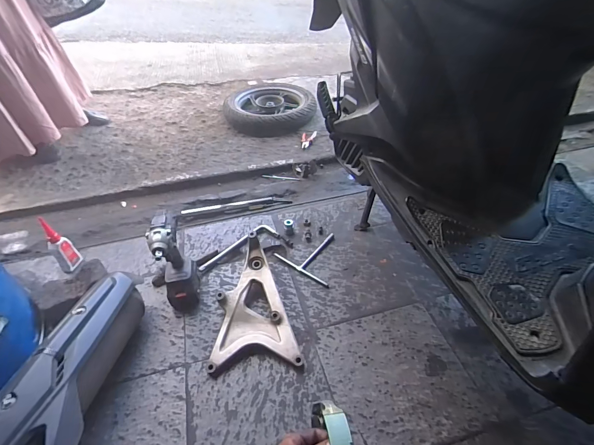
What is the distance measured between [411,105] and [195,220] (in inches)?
31.90

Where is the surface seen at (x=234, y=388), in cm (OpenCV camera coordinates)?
(-13.6, 36.0, 72.4)

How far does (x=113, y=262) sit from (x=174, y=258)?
33.0 centimetres

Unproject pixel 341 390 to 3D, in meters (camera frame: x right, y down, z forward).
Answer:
(0.095, 0.358, 0.711)

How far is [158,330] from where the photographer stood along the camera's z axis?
83.5 centimetres

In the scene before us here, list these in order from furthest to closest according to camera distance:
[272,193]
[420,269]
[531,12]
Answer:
1. [272,193]
2. [420,269]
3. [531,12]

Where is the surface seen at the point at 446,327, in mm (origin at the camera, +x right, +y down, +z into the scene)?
(363, 255, 811)

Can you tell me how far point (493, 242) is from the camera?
61.8 cm

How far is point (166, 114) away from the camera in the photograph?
5.990 feet

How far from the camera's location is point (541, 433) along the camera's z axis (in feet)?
2.111

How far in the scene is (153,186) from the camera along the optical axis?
134.7 centimetres

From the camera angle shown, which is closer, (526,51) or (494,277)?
(526,51)

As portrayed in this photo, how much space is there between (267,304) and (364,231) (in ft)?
1.297

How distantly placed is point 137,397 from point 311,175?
0.945 metres

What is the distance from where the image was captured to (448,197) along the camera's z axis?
0.655 m

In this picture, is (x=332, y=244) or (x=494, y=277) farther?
(x=332, y=244)

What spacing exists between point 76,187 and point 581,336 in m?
1.610

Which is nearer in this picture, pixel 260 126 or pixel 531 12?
pixel 531 12

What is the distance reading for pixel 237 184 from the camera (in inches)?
53.75

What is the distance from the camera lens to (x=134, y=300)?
0.798 metres

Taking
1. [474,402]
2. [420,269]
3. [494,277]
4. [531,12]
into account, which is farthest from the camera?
[420,269]

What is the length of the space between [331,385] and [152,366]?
412 millimetres

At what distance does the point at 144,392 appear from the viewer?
2.385 feet
